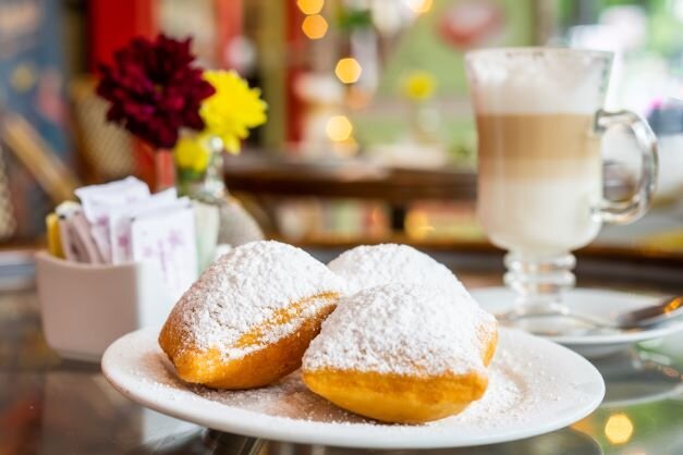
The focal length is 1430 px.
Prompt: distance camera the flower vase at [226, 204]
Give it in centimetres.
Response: approx. 88 centimetres

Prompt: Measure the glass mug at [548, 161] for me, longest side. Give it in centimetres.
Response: approx. 16 centimetres

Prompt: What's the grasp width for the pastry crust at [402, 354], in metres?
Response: approx. 0.08 metres

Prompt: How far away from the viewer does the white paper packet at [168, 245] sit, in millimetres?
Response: approx. 776 millimetres

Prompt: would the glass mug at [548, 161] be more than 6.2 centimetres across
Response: yes

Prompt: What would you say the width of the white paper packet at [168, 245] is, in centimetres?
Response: approx. 4 centimetres

